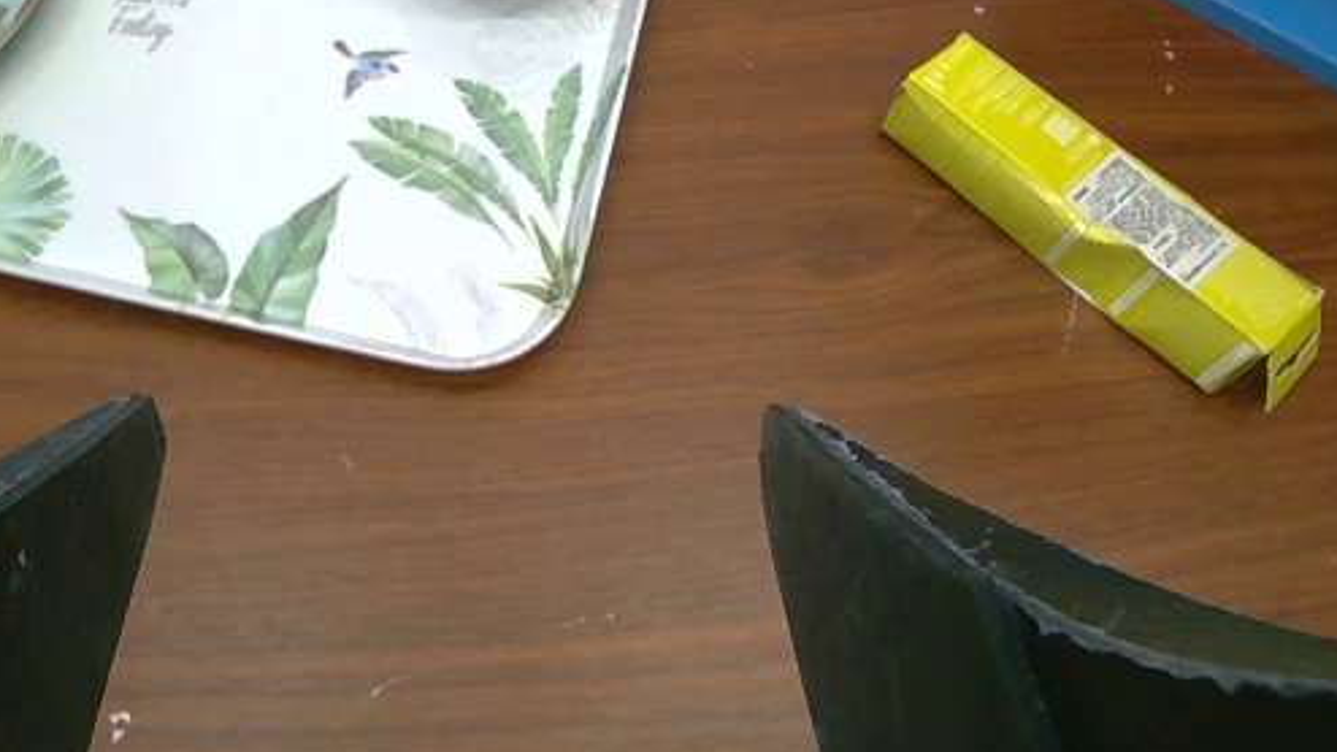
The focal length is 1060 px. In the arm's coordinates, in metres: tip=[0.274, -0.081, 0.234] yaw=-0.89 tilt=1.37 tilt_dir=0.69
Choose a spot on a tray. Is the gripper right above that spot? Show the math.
Tray: at (445, 304)
Going straight down, the gripper lands at: (498, 676)
Error right in the image ≈ -0.021 m
Error up in the image ≈ 0.130 m
Image right, in the arm's axes = (cos(yaw), sin(yaw)) = (cos(-0.89), sin(-0.89)) = (0.629, -0.777)
Image up, in the arm's axes = (-sin(yaw), cos(yaw)) = (0.777, 0.629)
Move = error right * image right + error up * image up = -0.021 * (0.629, -0.777) + 0.130 * (0.777, 0.629) = (0.088, 0.098) m
Target = tip + move = (0.274, -0.081) + (0.088, 0.098) = (0.362, 0.017) m
Distance to move = sqrt(0.088^2 + 0.098^2) = 0.132 m
Lined up (within 0.02 m)? 0.132 >= 0.02, so no
